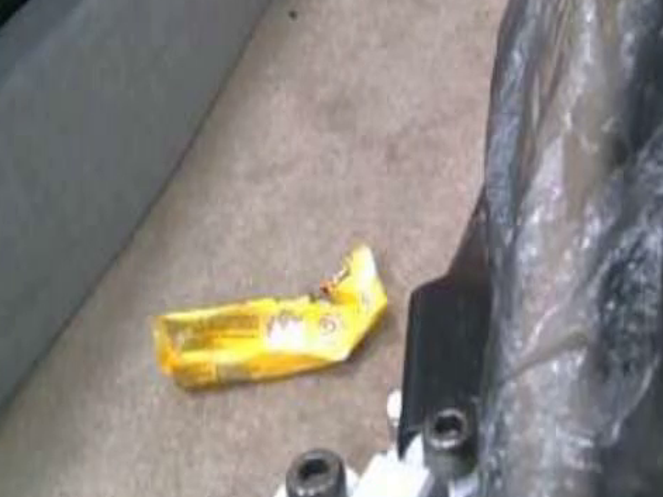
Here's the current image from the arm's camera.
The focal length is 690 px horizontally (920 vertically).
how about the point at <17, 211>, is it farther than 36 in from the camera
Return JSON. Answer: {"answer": false}
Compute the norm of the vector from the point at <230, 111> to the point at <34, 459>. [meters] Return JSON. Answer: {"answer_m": 0.337}
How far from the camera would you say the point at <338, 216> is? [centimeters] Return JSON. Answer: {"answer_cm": 68.3}
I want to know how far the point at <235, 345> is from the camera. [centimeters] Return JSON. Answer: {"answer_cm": 58.1}
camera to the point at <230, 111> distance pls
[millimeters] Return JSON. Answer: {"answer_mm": 802}
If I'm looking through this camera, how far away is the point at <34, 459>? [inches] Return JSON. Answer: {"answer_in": 23.9}
